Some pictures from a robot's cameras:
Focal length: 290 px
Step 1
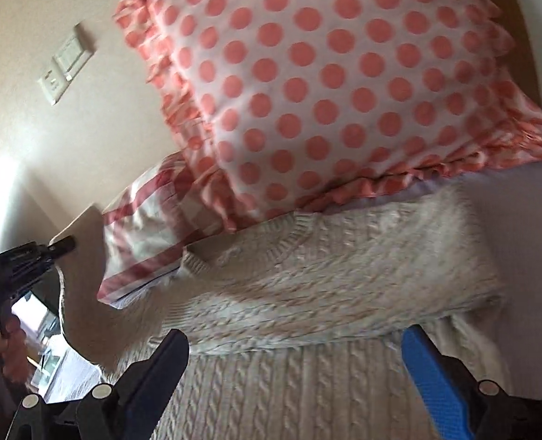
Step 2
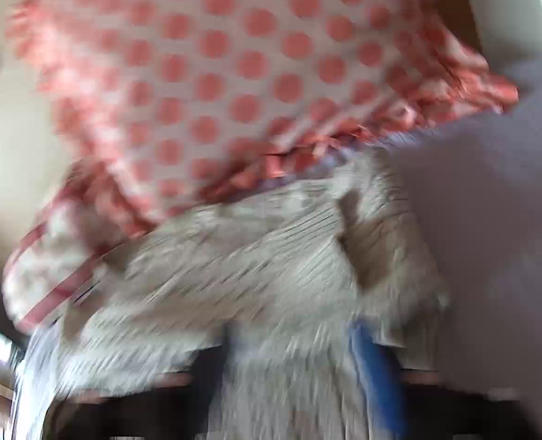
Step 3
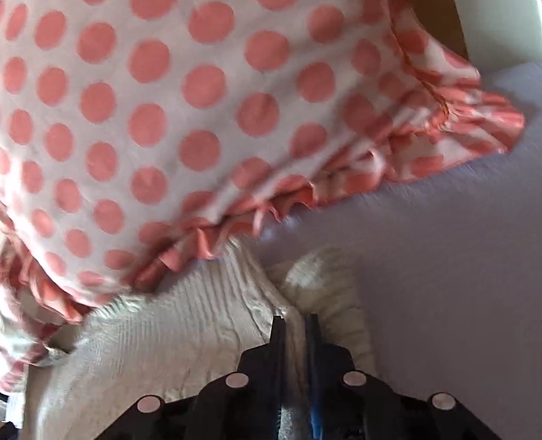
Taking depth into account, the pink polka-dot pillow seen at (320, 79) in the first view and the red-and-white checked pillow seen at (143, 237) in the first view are 34.0 cm apart.
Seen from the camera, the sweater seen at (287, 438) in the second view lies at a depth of 11.8 cm.
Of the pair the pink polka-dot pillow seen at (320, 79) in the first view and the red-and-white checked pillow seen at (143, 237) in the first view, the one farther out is the red-and-white checked pillow.
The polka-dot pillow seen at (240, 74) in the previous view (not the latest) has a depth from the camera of 24.2 cm.
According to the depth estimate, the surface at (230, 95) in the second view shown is 25.2 cm from the camera.
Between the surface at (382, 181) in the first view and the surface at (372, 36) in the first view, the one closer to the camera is the surface at (372, 36) in the first view.
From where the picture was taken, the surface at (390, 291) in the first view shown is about 21.4 cm away.
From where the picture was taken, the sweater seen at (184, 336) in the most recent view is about 18.4 cm away.
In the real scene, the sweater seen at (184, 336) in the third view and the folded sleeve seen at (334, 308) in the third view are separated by 11.1 cm, point to point.
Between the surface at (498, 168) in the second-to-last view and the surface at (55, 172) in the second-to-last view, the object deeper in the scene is the surface at (55, 172) in the second-to-last view.
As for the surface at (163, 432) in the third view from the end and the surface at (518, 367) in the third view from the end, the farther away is the surface at (163, 432) in the third view from the end.
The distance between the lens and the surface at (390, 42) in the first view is 24.4 cm.
